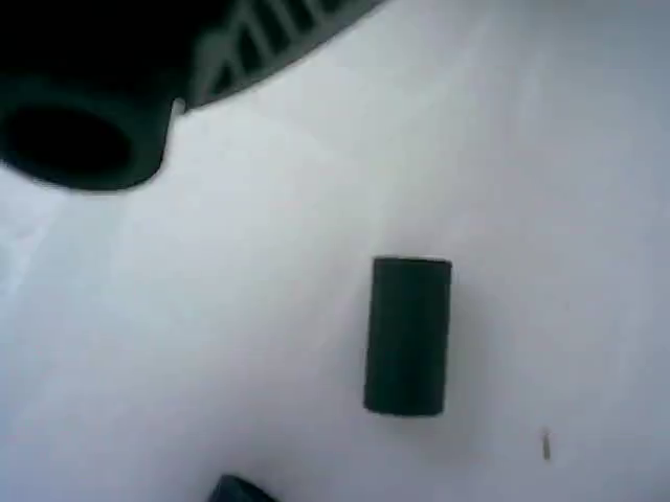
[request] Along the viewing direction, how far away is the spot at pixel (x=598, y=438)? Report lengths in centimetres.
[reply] 16.3 centimetres
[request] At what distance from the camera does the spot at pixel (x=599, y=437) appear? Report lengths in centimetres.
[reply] 16.3 centimetres
